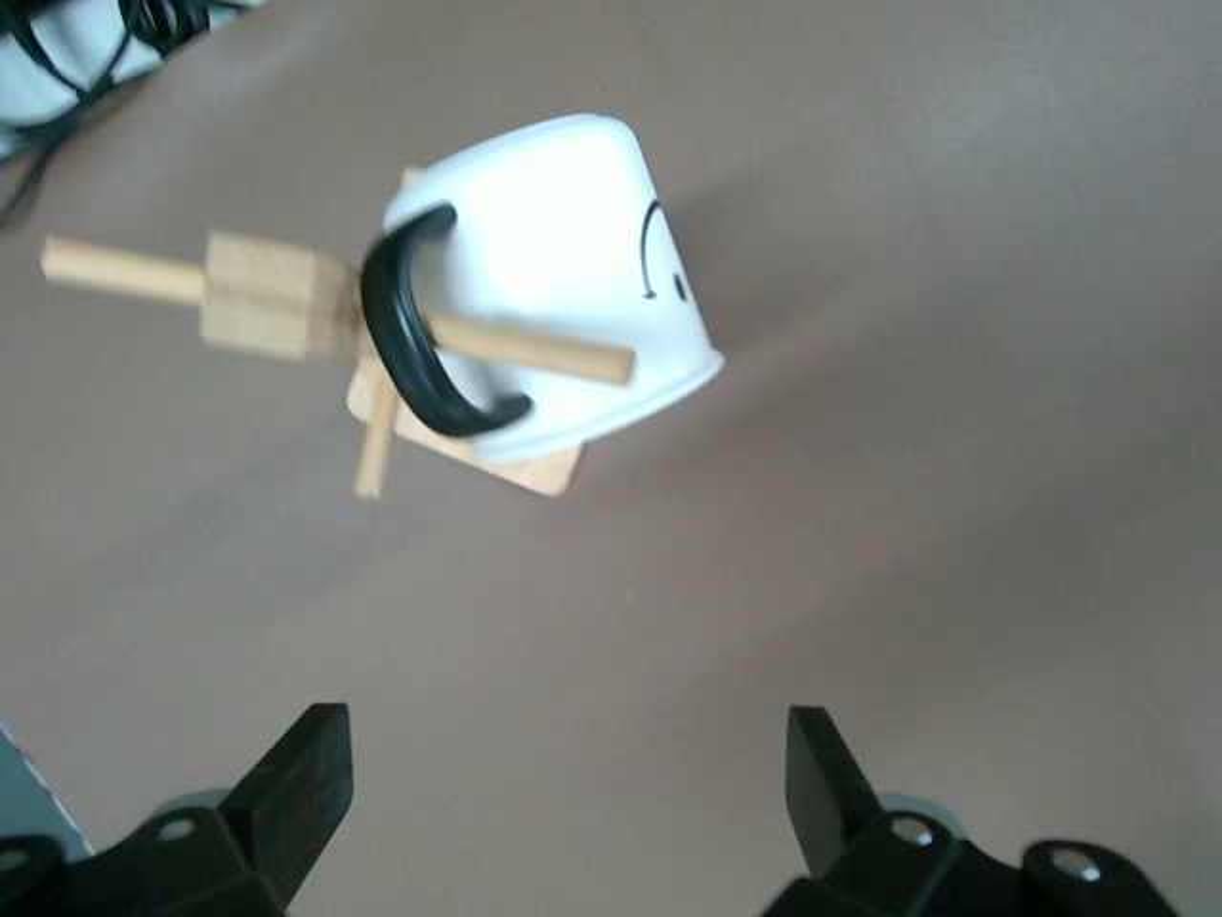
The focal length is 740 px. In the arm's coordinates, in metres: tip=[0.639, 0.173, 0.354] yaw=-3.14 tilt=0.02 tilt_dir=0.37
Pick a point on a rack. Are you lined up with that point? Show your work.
Rack: pixel (258, 297)
Where the gripper would land: (615, 505)
Error right in the picture ~ -0.073 m
Error up in the picture ~ 0.102 m
Picture right, in the arm's axes = (cos(yaw), sin(yaw)) = (cos(-3.14), sin(-3.14)) = (-1.000, -0.002)
Picture up, in the arm's axes = (-sin(yaw), cos(yaw)) = (0.002, -1.000)
Move = error right * picture right + error up * picture up = -0.073 * (-1.000, -0.002) + 0.102 * (0.002, -1.000) = (0.073, -0.102) m
Goal = tip + move = (0.639, 0.173) + (0.073, -0.102) = (0.712, 0.071) m
Distance to move = sqrt(0.073**2 + (-0.102)**2) = 0.125 m
Lined up (within 0.02 m)? 0.125 >= 0.02, so no
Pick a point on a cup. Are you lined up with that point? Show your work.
Cup: pixel (554, 249)
Where the gripper would land: (615, 505)
Error right in the picture ~ -0.006 m
Error up in the picture ~ 0.118 m
Picture right, in the arm's axes = (cos(yaw), sin(yaw)) = (cos(-3.14), sin(-3.14)) = (-1.000, -0.002)
Picture up, in the arm's axes = (-sin(yaw), cos(yaw)) = (0.002, -1.000)
Move = error right * picture right + error up * picture up = -0.006 * (-1.000, -0.002) + 0.118 * (0.002, -1.000) = (0.006, -0.118) m
Goal = tip + move = (0.639, 0.173) + (0.006, -0.118) = (0.645, 0.055) m
Distance to move = sqrt(0.006**2 + (-0.118)**2) = 0.118 m
Lined up (within 0.02 m)? 0.118 >= 0.02, so no
